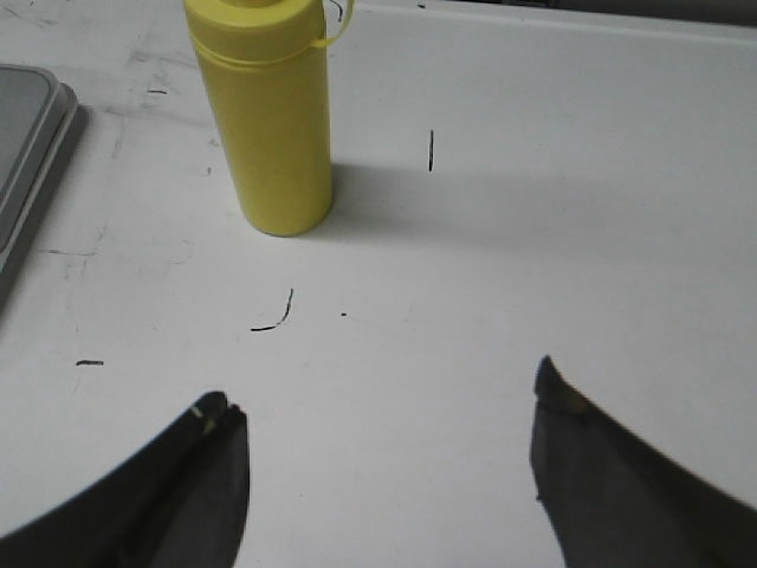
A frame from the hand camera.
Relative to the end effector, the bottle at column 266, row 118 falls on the left.
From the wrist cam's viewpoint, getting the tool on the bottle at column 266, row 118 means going up.
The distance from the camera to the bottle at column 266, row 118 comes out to 28.6 cm.
